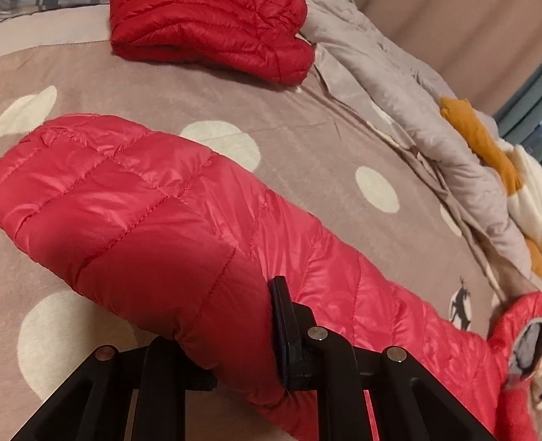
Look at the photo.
Guess how far the surface at column 114, row 217 is from the lens.
A. 16 centimeters B. 8 centimeters
Answer: B
Let me know the depth of the surface at column 205, row 312.
A. 5 centimeters B. 3 centimeters C. 8 centimeters D. 2 centimeters
Answer: C
i need the depth for the surface at column 395, row 274
A. 16 centimeters B. 31 centimeters C. 22 centimeters D. 11 centimeters
Answer: C
I need to know if the surface at column 197, row 9 is closer than 8.3 centimeters to the camera.
A. No B. Yes
Answer: A
Distance of the surface at column 272, row 58 from the lens?
A. 45 centimeters B. 25 centimeters C. 148 centimeters D. 82 centimeters
Answer: B
What is the depth value of the surface at column 312, row 52?
A. 81 centimeters B. 40 centimeters C. 9 centimeters D. 19 centimeters
Answer: B
